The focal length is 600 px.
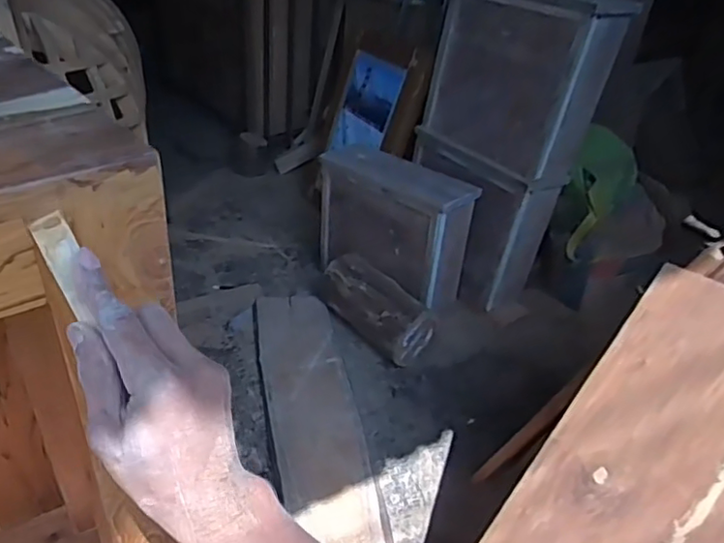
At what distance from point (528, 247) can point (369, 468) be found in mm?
742

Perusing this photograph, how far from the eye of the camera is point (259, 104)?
235.1 centimetres

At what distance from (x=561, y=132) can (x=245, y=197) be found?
1.079 meters

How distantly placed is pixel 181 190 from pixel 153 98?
745 millimetres

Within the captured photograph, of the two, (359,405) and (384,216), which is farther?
(384,216)

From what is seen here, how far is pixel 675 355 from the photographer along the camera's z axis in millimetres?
800

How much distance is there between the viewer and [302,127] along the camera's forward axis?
2418mm

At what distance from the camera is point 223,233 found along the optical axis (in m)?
1.956

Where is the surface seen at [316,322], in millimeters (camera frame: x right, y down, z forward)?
(-126, 137, 1554)

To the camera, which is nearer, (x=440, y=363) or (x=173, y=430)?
(x=173, y=430)

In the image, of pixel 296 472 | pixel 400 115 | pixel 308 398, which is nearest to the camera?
pixel 296 472

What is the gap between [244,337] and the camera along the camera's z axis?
1.492 meters

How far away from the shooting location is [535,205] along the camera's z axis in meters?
1.554

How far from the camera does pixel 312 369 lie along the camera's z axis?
4.588 ft

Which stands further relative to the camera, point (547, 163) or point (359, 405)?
point (547, 163)

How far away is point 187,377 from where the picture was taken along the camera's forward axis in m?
0.297

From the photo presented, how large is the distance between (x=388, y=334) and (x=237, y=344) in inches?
14.76

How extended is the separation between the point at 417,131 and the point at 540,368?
2.376 ft

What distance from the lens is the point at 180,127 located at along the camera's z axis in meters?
2.447

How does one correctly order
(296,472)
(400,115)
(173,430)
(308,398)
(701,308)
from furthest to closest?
1. (400,115)
2. (308,398)
3. (296,472)
4. (701,308)
5. (173,430)

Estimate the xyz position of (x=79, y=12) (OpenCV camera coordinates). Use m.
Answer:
(-0.647, -0.588, 1.350)

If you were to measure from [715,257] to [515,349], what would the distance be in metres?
0.898

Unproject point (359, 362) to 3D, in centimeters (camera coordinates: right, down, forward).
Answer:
(-1.3, 22.3, 145.1)
